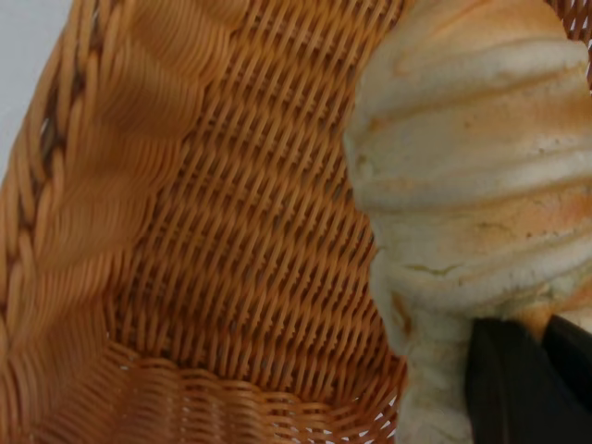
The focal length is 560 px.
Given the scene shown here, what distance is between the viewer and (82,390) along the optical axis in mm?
201

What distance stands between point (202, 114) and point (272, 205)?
0.05m

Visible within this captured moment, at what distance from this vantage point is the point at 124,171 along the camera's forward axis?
20.4 cm

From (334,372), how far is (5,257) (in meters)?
0.15

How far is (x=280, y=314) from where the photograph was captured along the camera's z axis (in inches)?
9.80

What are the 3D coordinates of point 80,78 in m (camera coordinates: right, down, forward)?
(-0.062, -0.042, 0.159)

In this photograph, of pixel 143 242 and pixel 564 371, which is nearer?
pixel 564 371

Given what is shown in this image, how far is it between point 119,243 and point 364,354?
120mm

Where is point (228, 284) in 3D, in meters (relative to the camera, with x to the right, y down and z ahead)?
(-0.031, 0.024, 0.242)

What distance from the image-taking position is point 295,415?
24.7cm

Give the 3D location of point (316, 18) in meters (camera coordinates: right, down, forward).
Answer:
(0.006, -0.087, 0.237)

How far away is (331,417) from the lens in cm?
25.4

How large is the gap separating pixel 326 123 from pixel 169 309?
10.3cm

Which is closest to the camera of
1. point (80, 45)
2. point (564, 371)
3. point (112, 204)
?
point (564, 371)

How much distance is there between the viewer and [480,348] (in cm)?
10.8

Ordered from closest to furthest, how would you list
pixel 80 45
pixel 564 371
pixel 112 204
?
pixel 564 371 → pixel 80 45 → pixel 112 204

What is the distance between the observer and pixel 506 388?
0.10 m

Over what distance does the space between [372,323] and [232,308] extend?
66 millimetres

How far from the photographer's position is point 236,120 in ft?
0.77

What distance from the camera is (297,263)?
0.25 metres

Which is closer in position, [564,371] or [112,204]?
[564,371]

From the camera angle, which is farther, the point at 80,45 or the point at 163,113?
the point at 163,113

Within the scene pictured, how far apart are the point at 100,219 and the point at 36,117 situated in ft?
0.17
